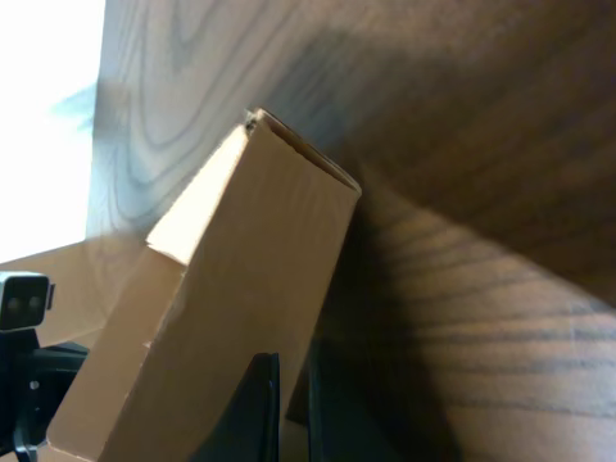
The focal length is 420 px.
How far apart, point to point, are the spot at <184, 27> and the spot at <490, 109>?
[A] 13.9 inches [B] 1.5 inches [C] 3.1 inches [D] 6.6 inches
D

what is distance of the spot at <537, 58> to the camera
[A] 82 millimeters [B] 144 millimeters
A

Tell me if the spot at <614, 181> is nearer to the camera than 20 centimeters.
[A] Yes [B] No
A

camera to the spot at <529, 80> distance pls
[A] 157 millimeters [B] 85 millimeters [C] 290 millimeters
B

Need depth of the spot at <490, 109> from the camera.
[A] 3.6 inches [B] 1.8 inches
A

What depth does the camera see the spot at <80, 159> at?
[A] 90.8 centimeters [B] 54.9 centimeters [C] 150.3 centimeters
B

